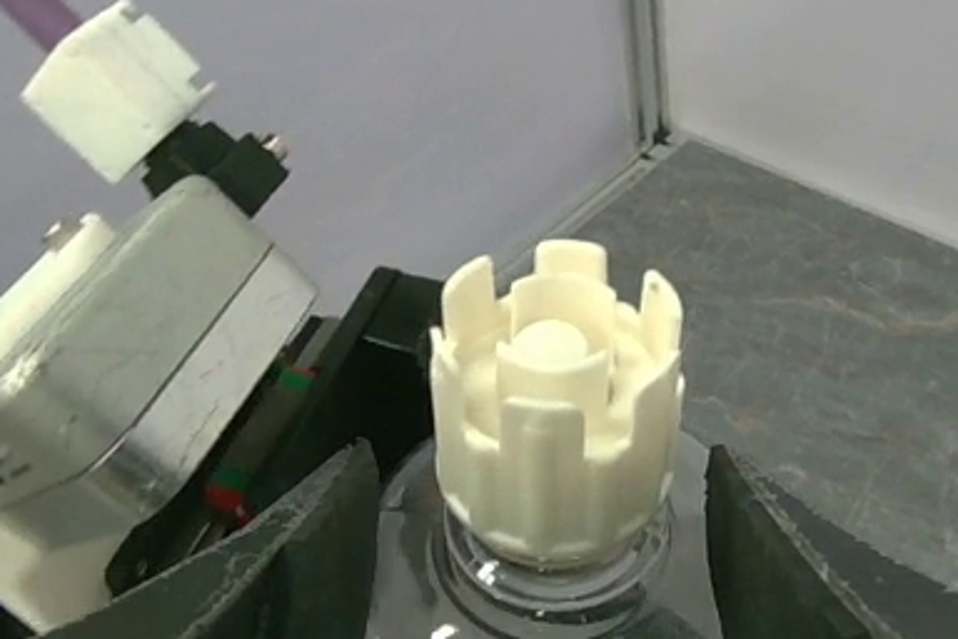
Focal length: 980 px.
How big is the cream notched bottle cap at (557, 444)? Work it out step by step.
Physical size: about 4.1 cm
Opposite edges: (557, 240), (557, 565)
Apparent size = 565 - 240 = 325 px
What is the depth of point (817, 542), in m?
0.103
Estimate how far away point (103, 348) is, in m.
0.111
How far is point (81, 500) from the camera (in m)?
0.116
